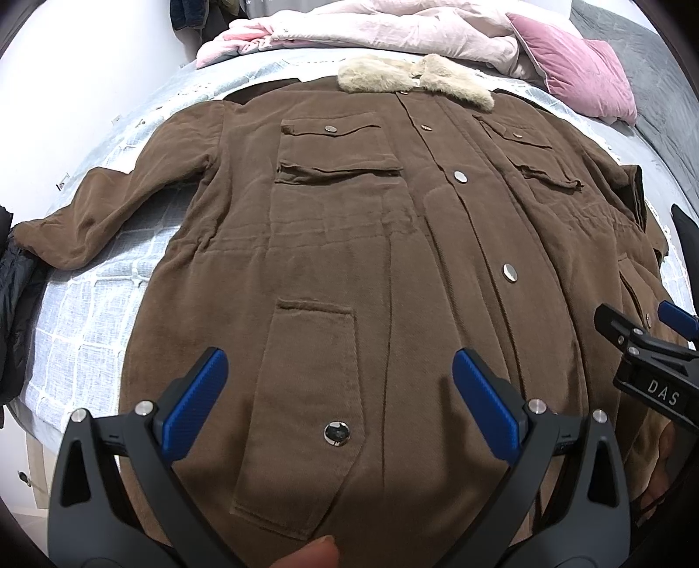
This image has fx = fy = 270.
> Range to the spot at (434, 503)?
3.6 inches
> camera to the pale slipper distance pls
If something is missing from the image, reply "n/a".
n/a
> how far the beige fur collar at (410, 79) from the spot at (319, 385)
If something is missing from the image, reply "n/a".
16.2 inches
> how far between the large brown coat at (349, 245) and the spot at (233, 285)
If something is missing from the image, reply "n/a".
3.1 inches
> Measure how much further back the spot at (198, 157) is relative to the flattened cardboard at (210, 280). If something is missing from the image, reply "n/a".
n/a
